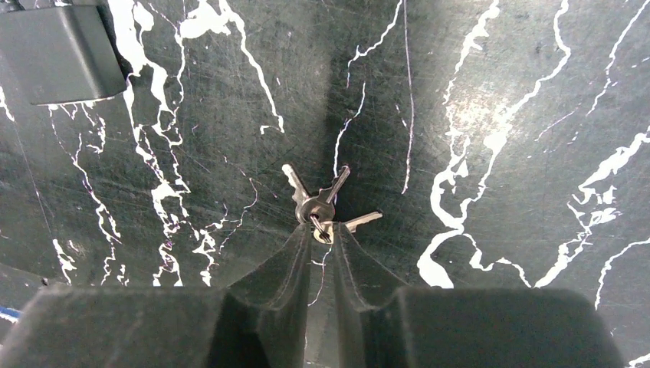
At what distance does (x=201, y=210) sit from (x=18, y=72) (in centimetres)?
8.5

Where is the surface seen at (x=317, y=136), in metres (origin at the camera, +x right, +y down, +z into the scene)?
(-0.003, -0.020, 0.132)

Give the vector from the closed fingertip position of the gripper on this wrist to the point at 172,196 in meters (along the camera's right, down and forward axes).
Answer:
(-0.067, -0.013, 0.014)

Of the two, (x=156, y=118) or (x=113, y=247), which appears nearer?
(x=156, y=118)

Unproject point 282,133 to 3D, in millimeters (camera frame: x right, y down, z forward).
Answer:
(-17, -22, 134)

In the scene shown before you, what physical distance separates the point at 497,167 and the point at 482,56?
0.04m

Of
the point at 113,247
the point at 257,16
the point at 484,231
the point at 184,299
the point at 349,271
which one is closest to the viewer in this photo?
the point at 184,299

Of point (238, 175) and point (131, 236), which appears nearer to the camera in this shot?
point (238, 175)

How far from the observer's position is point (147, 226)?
17.9cm

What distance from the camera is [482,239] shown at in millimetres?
142

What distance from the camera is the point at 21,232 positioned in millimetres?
204

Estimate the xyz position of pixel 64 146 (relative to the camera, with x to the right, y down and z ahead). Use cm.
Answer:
(-12.7, -2.0, 16.0)

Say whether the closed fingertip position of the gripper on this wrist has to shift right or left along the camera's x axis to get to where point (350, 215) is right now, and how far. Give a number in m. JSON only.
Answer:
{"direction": "right", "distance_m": 0.019}

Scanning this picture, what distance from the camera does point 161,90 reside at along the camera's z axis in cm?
13.4

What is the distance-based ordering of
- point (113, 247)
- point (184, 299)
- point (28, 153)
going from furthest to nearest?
point (113, 247) > point (28, 153) > point (184, 299)

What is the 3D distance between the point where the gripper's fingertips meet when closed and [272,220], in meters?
0.02

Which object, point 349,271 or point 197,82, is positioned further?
point 197,82

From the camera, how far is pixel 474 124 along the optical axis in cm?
11.8

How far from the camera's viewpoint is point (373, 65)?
114mm

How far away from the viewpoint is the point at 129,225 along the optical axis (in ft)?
0.59

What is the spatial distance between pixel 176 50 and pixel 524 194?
143 millimetres

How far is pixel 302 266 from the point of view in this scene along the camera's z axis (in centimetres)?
9.6

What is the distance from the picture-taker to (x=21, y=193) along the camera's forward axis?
184 mm

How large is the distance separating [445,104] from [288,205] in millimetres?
79

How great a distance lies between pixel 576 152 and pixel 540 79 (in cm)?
3.1

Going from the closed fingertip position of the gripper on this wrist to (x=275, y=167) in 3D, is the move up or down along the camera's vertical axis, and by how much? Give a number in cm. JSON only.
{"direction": "up", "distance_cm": 2.6}

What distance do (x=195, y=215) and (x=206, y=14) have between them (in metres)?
0.09
